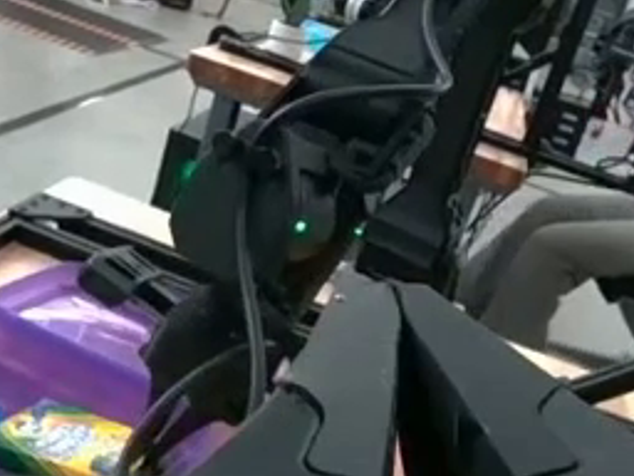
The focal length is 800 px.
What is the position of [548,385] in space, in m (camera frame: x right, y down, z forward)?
(0.021, 0.014, 0.075)

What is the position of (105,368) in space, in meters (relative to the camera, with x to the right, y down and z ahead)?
(-0.153, 0.093, 0.591)

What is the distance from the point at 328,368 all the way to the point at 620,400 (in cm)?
82.0

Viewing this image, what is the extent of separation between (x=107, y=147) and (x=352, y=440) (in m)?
3.443

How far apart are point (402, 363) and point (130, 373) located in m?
0.529

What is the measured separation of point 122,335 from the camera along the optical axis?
65.3 cm

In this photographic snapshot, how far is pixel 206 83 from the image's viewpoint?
180.8 centimetres

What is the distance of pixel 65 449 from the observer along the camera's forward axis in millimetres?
512

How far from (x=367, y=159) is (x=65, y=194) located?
1.787 feet

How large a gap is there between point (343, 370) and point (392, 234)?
1.982 feet

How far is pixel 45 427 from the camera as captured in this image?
52.8 cm

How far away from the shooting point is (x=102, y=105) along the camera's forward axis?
3813mm

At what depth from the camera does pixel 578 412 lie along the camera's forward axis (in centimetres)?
6.9

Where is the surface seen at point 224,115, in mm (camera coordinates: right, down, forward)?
(-223, -298, 1932)

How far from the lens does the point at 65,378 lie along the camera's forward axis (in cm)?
59.0

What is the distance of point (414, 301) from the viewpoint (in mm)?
97

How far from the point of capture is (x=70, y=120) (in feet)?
11.598
